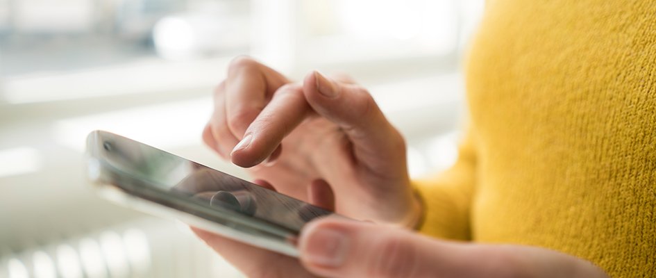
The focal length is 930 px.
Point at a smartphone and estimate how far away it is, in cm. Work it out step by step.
Location: (196, 193)
Edge pixels: (87, 156), (331, 214)
Size in pixels = √((331 - 87)² + (214 - 156)²) = 251 px
Actual size ≈ 12.5 cm
Distance = focal length × actual size / size in pixels = 930 × 12.5 / 251 = 46.3 cm
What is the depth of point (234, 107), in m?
0.668
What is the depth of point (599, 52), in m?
0.649
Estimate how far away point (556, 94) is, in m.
0.683
